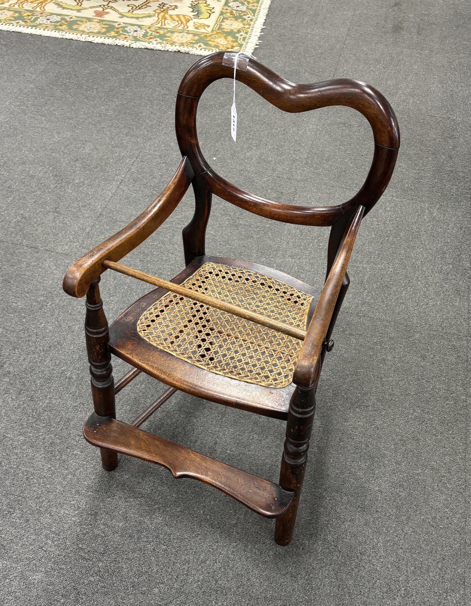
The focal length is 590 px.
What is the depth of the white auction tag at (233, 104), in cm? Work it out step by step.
Endpoints: (250, 54), (234, 142)
Physical span ≈ 18.7 cm
Apparent span = √((250 − 234)² + (142 − 54)²) = 89 px
Depth = focal length × physical span / apparent span = 590 × 18.7 / 89 = 124.0 cm
